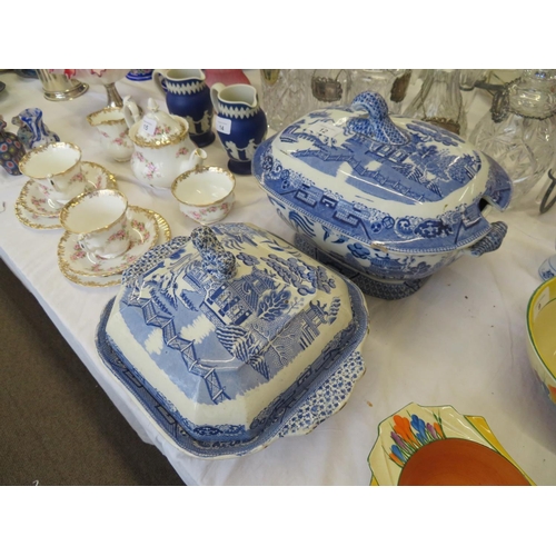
Find the depth of the stacked saucer @ 115,266.
Approx. 26.9 in
Find the depth of the blue and white oval serving dish @ 235,339.
Approx. 19.4 in
Find the depth of the blue and white jug @ 239,123.
Approx. 29.2 in
Find the depth of the white teapot.
Approx. 29.0 in
Find the depth of the white ceramic plate @ 115,278.
Approx. 26.6 in
Find the depth of pixel 63,277.
Approx. 27.2 in
